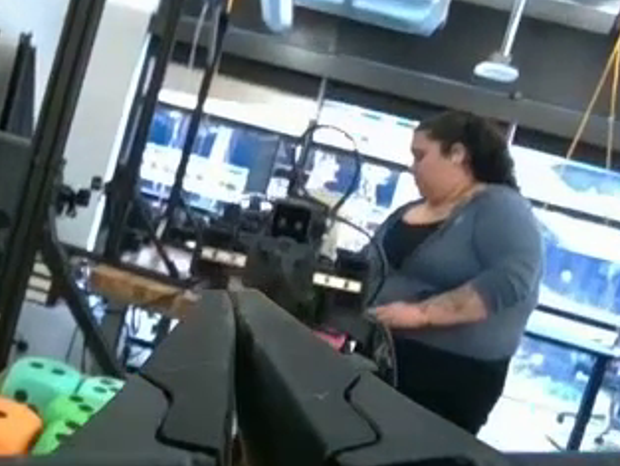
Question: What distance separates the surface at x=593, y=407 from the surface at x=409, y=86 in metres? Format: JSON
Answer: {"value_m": 2.55}

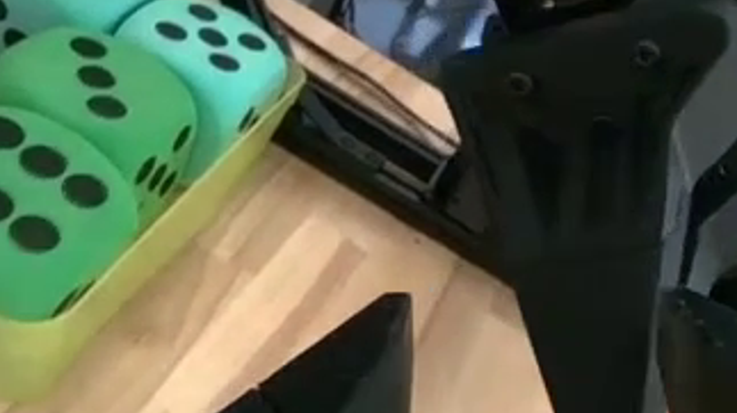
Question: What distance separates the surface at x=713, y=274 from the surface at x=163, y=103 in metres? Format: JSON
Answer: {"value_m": 0.29}

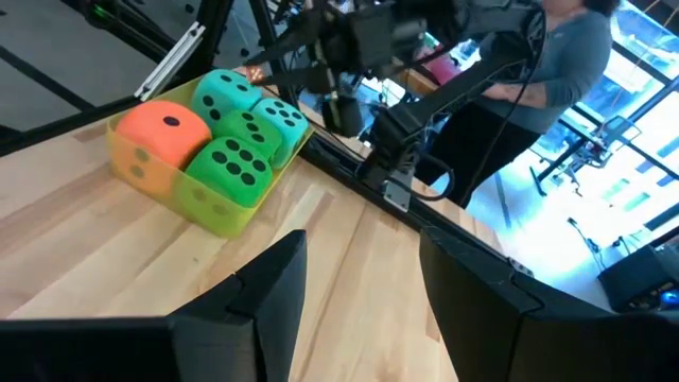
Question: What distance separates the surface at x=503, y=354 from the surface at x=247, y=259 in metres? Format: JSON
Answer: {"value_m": 0.37}

